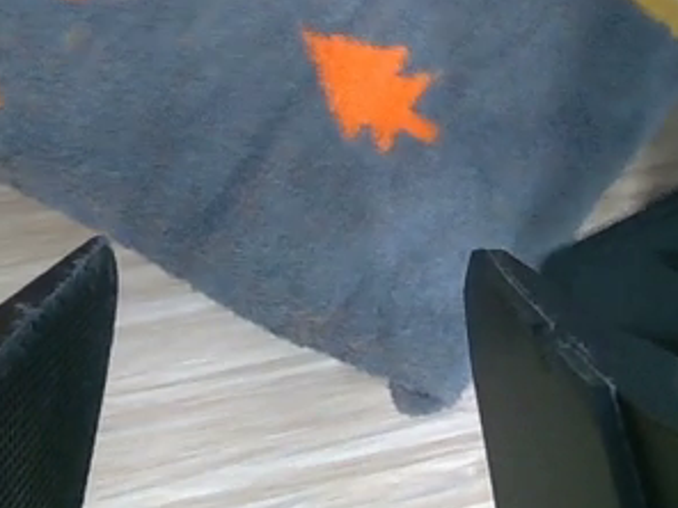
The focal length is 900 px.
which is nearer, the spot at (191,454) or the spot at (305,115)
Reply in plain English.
Going with the spot at (305,115).

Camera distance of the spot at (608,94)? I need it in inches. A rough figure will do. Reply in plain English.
It's about 9 inches away.

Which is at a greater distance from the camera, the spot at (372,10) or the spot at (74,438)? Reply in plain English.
Looks like the spot at (372,10).

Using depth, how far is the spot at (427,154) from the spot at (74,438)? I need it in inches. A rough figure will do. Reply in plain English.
roughly 5 inches

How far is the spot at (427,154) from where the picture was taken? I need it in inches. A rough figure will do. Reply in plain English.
I'd estimate 9 inches.

